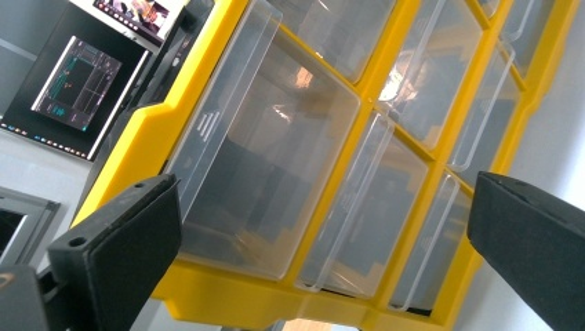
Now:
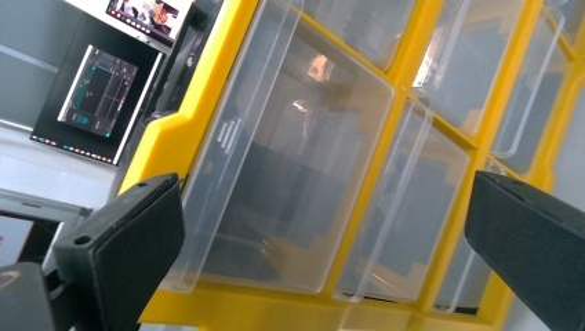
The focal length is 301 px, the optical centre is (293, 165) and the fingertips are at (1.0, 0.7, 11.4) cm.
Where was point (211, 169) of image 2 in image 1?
[190, 153]
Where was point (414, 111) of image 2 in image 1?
[378, 121]
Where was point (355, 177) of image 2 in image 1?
[321, 177]
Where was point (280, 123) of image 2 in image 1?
[259, 125]
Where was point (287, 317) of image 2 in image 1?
[250, 299]
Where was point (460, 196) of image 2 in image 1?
[418, 203]
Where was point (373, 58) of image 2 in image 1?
[345, 72]
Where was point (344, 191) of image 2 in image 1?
[310, 189]
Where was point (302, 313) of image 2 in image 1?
[265, 296]
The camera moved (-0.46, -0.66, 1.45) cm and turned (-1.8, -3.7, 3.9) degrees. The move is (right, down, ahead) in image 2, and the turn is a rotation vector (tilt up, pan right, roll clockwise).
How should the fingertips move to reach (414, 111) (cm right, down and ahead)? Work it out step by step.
Match in image 1: (378, 121)
Lens distortion: small
Without the rotation = (378, 121) rotated by (1.8, 3.7, -3.9) degrees = (396, 104)
Disparity in x = 396 − 414 = -18 px
Pixels from centre = 396 − 293 = 103 px
Depth = (focal length × move right − pixels from centre × move ahead) ÷ disparity = (301 × (-0.46) − 103 × 1.45) ÷ (-18) = (-138.46 − 149.35) ÷ (-18) = -287.81 ÷ (-18) = 16.0 cm
Right of the camera = (x − centre x) × depth ÷ focal length = (414 − 293) × 16.0 ÷ 301 = 6.4 cm
Down from the camera = (y − centre y) × depth ÷ focal length = (111 − 165) × 16.0 ÷ 301 = -2.9 cm
Offset = (right, down, depth) − fingertips = (6.4, -2.9, 16.0) − (1.0, 0.7, 11.4) = (5.4, -3.6, 4.6) cm
Is that point where the fingertips would close? no
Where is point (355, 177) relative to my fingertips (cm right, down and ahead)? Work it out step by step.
Match in image 1: (321, 177)
Lens distortion: small
Without the rotation = (321, 177) rotated by (1.8, 3.7, -3.9) degrees = (341, 165)
Disparity in x = 341 − 355 = -14 px
Pixels from centre = 341 − 293 = 48 px
Depth = (focal length × move right − pixels from centre × move ahead) ÷ disparity = (301 × (-0.46) − 48 × 1.45) ÷ (-14) = (-138.46 − 69.6) ÷ (-14) = -208.06 ÷ (-14) = 14.9 cm
Right of the camera = (x − centre x) × depth ÷ focal length = (355 − 293) × 14.9 ÷ 301 = 3.1 cm
Down from the camera = (y − centre y) × depth ÷ focal length = (177 − 165) × 14.9 ÷ 301 = 0.6 cm
Offset = (right, down, depth) − fingertips = (3.1, 0.6, 14.9) − (1.0, 0.7, 11.4) = (2.1, -0.1, 3.5) cm
Is that point where the fingertips would close? no
